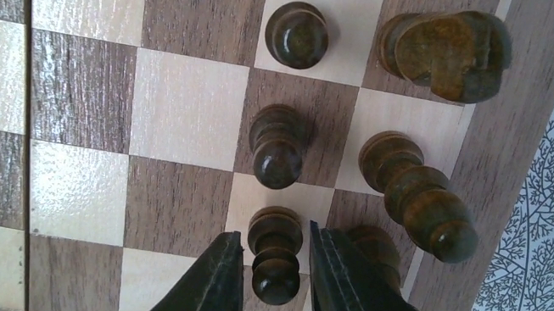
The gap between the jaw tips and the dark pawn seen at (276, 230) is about 0.2 inches.
